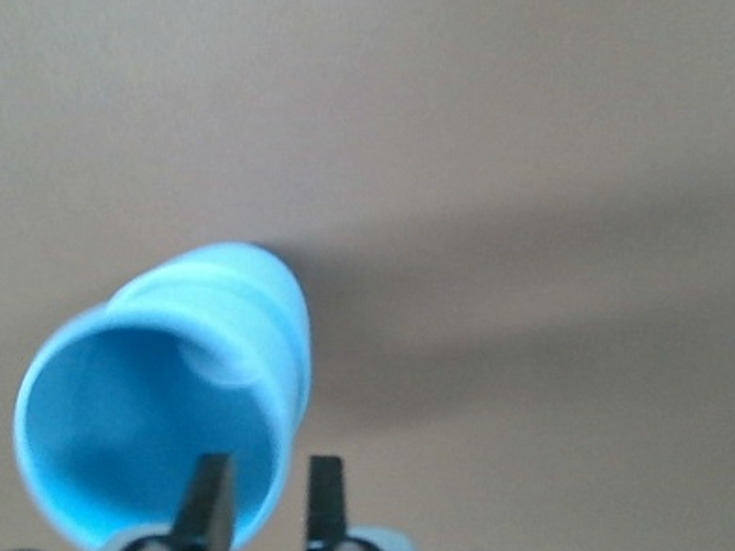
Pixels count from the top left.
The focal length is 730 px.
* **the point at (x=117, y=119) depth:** 33 cm.
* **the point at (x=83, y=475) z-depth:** 23 cm.
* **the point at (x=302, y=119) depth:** 33 cm.
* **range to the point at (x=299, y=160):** 34 cm.
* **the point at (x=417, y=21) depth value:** 32 cm.
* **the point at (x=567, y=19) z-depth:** 32 cm.
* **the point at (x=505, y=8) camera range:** 32 cm.
